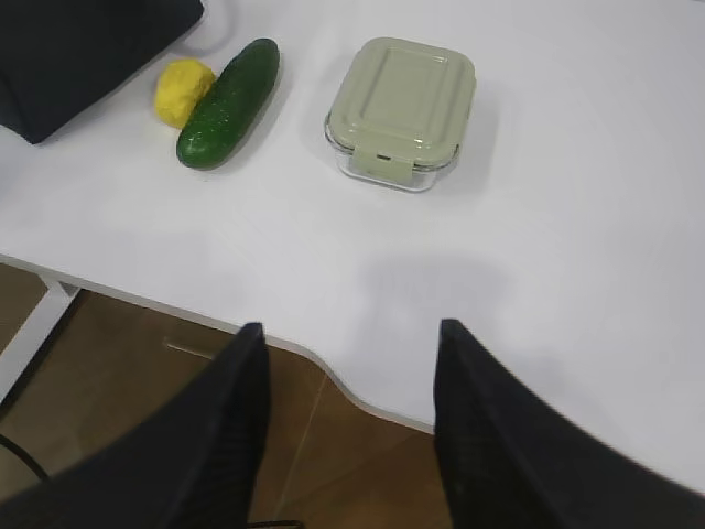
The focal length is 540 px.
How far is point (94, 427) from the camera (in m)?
1.079
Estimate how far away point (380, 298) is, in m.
0.409
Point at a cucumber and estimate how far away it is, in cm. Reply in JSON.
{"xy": [221, 118], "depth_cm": 44.4}
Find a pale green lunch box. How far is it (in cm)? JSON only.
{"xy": [400, 112], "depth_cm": 43.3}
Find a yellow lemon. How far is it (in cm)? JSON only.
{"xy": [187, 79], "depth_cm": 46.4}
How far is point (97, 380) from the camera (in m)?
1.129
